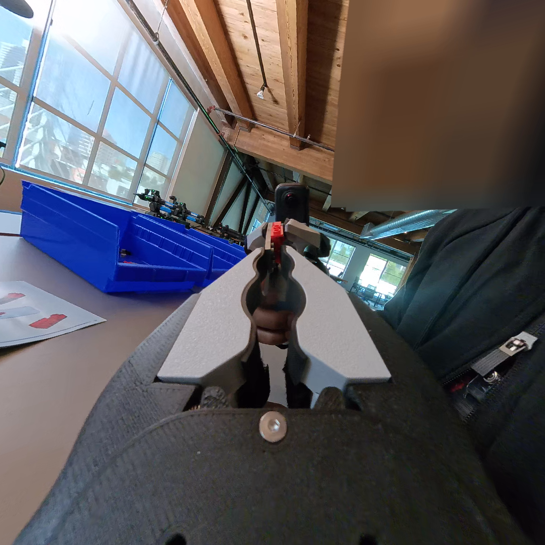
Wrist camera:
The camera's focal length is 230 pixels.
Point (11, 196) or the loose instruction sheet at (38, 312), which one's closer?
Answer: In the depth comparison of the loose instruction sheet at (38, 312) and point (11, 196), the closer one is the loose instruction sheet at (38, 312).
